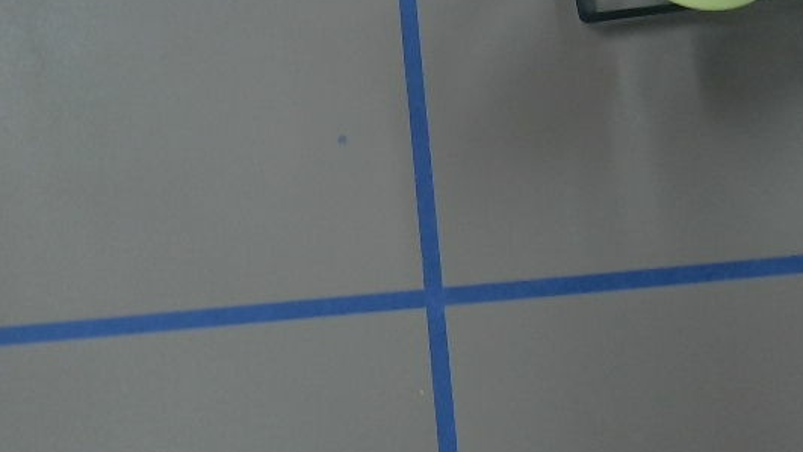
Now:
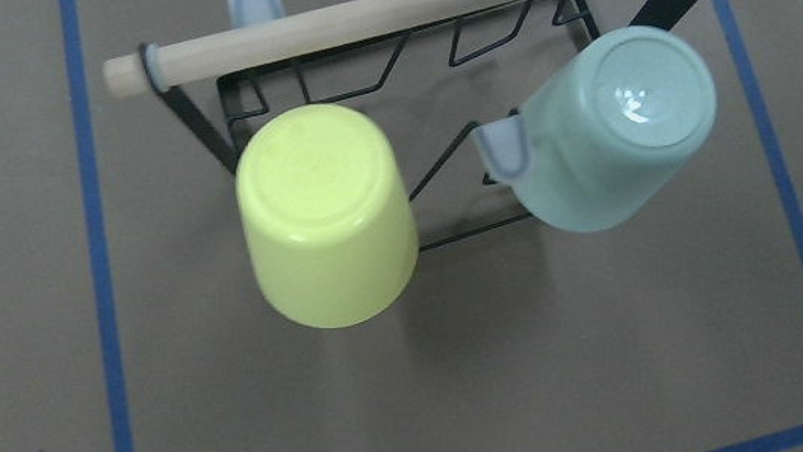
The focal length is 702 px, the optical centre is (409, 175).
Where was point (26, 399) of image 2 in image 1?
[327, 89]
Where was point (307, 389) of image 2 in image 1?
[599, 117]
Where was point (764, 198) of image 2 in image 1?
out of view
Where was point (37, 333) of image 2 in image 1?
[340, 29]
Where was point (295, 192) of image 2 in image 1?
out of view
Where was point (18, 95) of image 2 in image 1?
out of view
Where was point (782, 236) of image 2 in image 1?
out of view
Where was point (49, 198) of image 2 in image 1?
out of view
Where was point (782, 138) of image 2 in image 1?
out of view
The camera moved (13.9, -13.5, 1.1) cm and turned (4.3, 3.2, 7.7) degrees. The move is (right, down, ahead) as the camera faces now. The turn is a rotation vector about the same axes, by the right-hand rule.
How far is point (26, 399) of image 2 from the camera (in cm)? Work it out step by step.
Match in image 1: (327, 89)
Lens distortion: small
With the camera's turn undone = (327, 89) rotated by (-4.3, -3.2, -7.7) degrees = (280, 156)
Disparity in x = 280 − 26 = 254 px
Pixels from centre = 280 − 409 = -129 px
Depth = (focal length × move right − pixels from centre × move ahead) ÷ disparity = (702 × 13.9 − (-129) × 1.1) ÷ 254 = (9757.8 − (-141.9)) ÷ 254 = 9899.7 ÷ 254 = 39.0 cm
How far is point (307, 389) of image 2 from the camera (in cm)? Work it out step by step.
Match in image 1: (599, 117)
Lens distortion: small
With the camera's turn undone = (599, 117) rotated by (-4.3, -3.2, -7.7) degrees = (551, 148)
Disparity in x = 551 − 307 = 244 px
Pixels from centre = 551 − 409 = 142 px
Depth = (focal length × move right − pixels from centre × move ahead) ÷ disparity = (702 × 13.9 − 142 × 1.1) ÷ 244 = (9757.8 − 156.2) ÷ 244 = 9601.6 ÷ 244 = 39.4 cm
